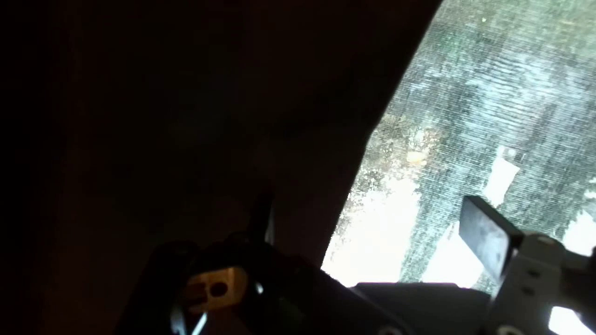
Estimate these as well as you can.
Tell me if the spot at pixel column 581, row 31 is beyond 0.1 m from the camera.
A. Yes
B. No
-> A.
